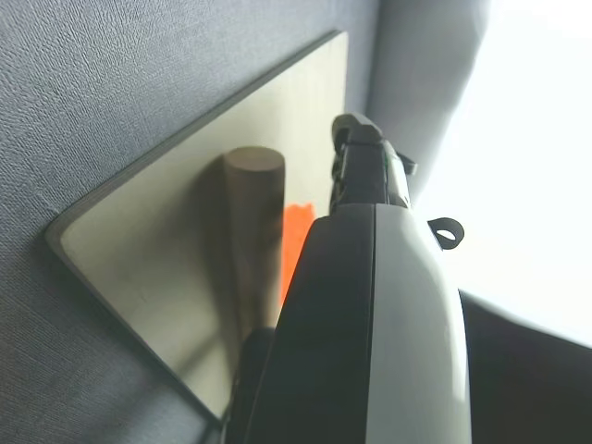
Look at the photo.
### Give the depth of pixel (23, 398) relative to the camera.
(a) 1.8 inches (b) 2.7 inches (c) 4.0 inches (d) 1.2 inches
(c)

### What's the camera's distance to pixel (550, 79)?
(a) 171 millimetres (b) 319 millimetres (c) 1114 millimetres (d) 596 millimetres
(b)

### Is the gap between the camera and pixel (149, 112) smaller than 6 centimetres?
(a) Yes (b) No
(b)

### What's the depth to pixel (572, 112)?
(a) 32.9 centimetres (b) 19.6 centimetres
(a)

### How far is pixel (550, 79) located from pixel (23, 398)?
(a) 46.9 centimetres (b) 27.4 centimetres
(a)

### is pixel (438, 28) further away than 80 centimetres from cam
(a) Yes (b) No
(b)

